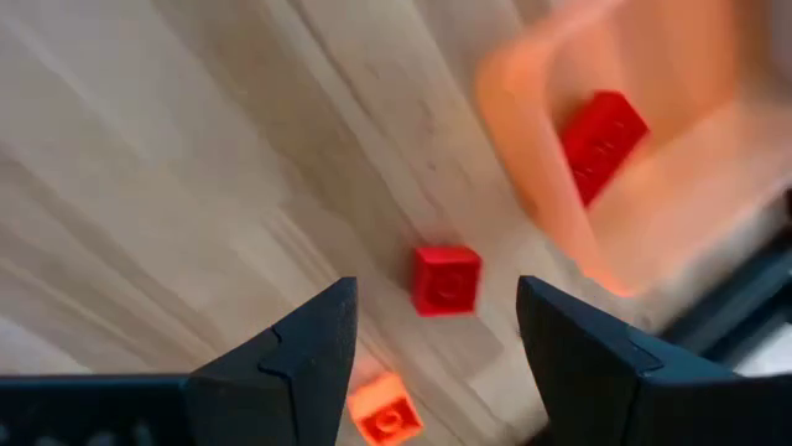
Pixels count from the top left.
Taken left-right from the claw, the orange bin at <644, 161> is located 14.0 cm right.
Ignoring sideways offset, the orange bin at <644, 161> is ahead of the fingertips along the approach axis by 15.4 cm.
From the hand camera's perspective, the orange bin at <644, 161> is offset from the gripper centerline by 0.4 cm up.
